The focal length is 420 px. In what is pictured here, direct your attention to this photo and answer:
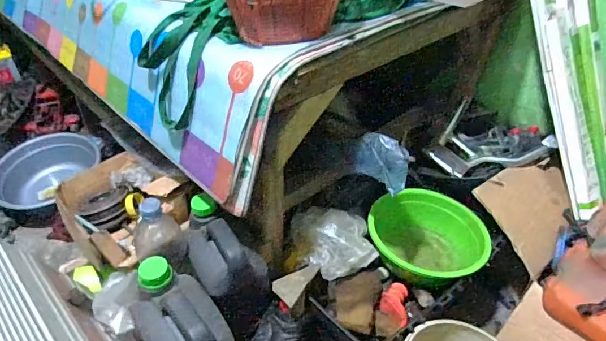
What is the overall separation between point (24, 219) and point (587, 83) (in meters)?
1.359

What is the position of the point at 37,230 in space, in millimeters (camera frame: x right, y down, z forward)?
(-700, 158, 1040)

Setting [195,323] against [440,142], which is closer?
[195,323]

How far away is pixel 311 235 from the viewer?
31.90 inches

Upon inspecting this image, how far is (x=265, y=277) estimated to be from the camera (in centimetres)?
68.4

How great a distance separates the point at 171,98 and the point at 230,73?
0.475 ft

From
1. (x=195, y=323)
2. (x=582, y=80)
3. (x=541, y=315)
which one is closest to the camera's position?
(x=195, y=323)

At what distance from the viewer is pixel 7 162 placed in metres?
1.090

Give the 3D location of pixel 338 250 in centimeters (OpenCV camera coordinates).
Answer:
(5.9, 13.8, 74.4)

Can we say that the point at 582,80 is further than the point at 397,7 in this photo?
Yes

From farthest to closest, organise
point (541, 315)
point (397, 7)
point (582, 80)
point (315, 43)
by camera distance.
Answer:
point (582, 80) > point (541, 315) > point (397, 7) > point (315, 43)

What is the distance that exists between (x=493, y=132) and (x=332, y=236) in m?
0.534

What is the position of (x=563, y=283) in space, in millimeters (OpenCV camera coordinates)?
(444, 193, 774)

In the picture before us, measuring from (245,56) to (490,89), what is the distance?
0.729 meters

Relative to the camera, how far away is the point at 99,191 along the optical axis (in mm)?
890

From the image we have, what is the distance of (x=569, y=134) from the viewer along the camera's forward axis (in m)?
0.870

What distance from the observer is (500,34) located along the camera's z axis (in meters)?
1.008

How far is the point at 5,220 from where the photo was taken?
103.2 centimetres

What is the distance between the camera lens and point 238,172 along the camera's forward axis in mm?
611

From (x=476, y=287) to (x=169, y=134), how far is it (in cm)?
72.1

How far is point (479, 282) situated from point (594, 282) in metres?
0.232

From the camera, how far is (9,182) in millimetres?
1095
